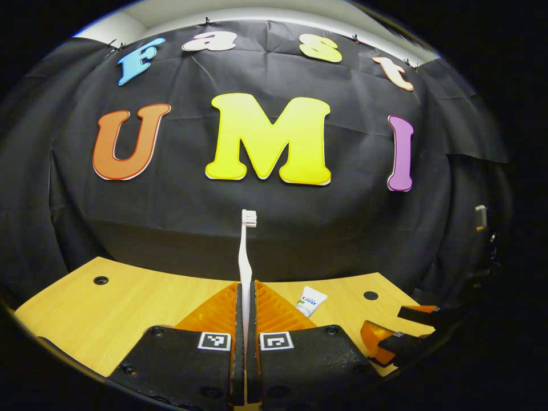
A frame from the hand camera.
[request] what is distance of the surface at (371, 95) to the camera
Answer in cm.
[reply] about 49.8 centimetres
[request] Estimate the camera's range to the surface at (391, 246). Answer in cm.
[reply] about 56.5 centimetres
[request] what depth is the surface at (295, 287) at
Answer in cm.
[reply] about 48.1 centimetres
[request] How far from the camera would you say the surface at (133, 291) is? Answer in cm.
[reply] about 31.4 centimetres
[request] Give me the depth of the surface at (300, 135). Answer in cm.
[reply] about 47.3 centimetres
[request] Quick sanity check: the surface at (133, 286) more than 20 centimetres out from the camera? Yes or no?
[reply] yes
